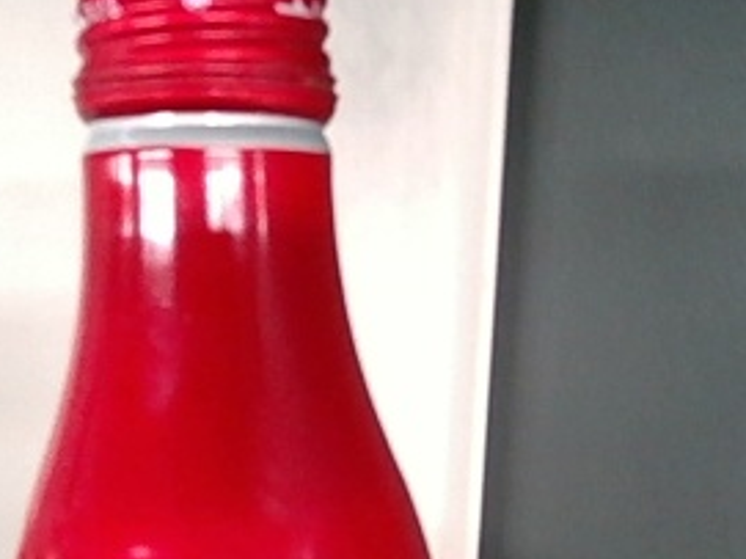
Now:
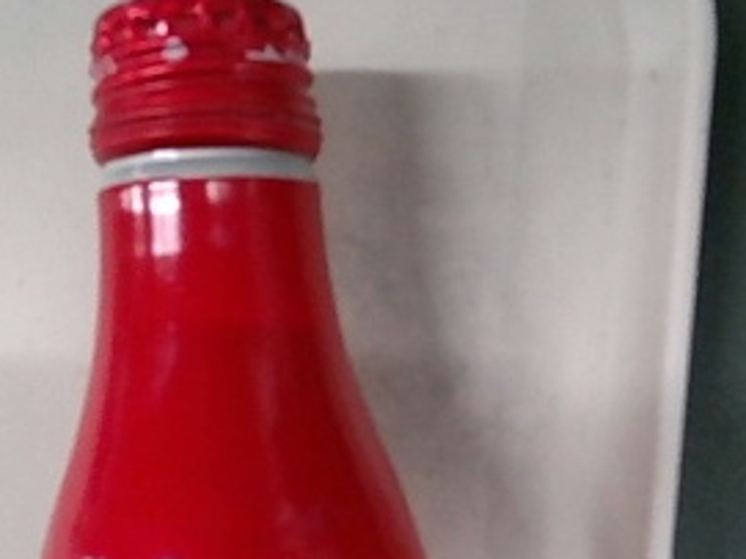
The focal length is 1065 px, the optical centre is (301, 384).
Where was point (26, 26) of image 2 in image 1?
out of view
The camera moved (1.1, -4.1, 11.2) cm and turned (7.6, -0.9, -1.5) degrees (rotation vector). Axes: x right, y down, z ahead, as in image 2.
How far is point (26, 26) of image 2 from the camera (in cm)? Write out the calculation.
In image 1: out of view, so can't triangulate
Estimated depth ≈ 17.6 cm
